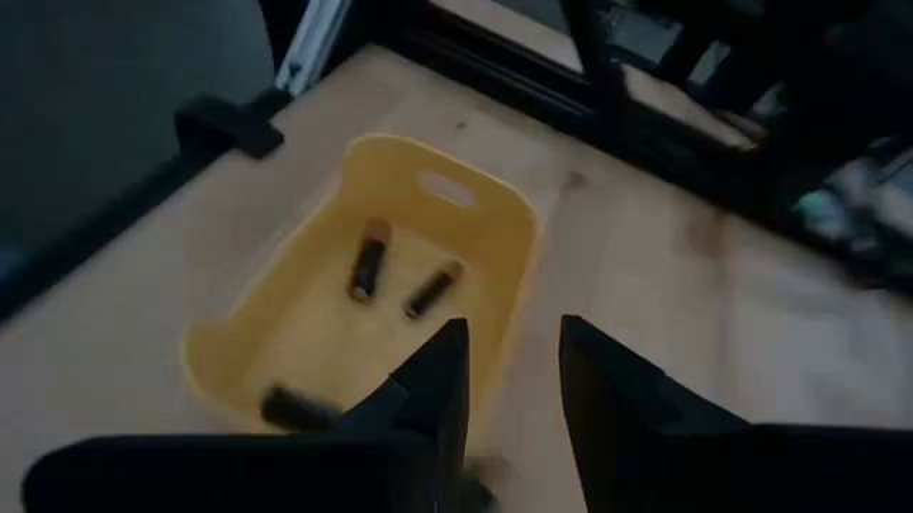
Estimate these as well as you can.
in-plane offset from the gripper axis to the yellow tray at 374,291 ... 5 cm left; 4 cm down
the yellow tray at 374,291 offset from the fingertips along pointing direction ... 12 cm
